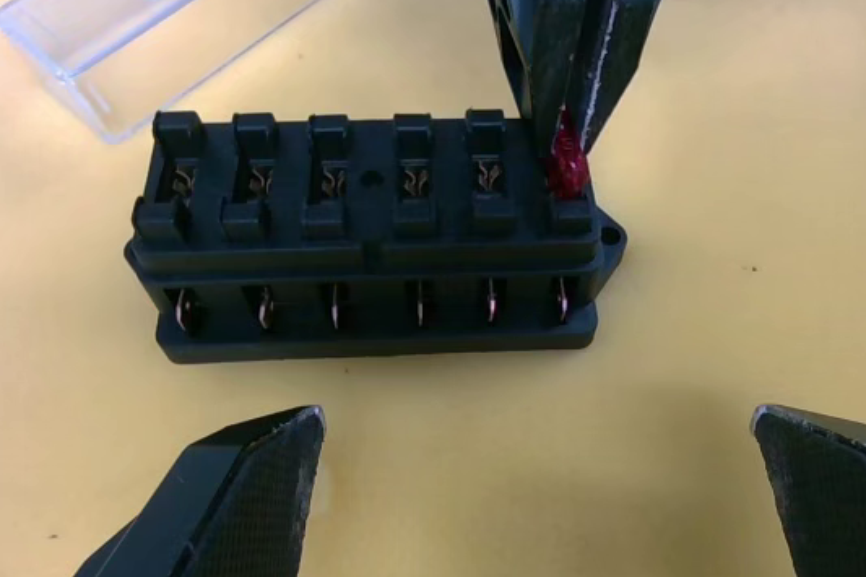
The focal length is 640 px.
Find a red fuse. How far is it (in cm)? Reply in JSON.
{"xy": [566, 156], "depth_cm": 10.7}
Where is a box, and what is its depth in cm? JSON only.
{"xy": [376, 233], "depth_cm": 11.0}
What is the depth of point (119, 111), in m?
0.15
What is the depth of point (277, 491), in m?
0.08
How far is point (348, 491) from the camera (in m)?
0.11
